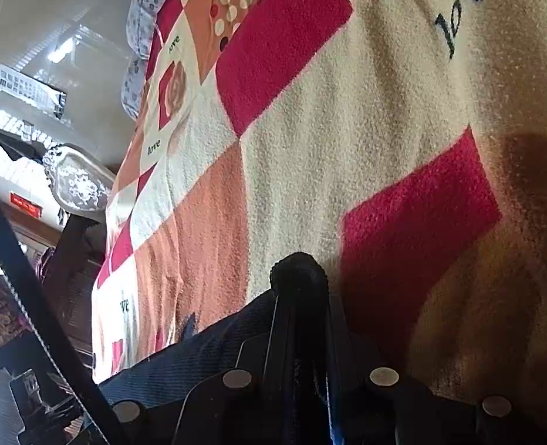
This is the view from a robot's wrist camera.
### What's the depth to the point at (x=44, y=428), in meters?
Close to 0.405 m.

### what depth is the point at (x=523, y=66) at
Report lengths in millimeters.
Close to 80 mm.

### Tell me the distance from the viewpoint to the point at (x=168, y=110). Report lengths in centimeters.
About 76.8 cm.

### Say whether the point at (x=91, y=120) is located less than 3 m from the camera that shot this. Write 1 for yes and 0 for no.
1

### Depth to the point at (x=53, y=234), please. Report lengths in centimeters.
Maybe 245.2 cm.

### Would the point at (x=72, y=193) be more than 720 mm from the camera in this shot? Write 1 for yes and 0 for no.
1

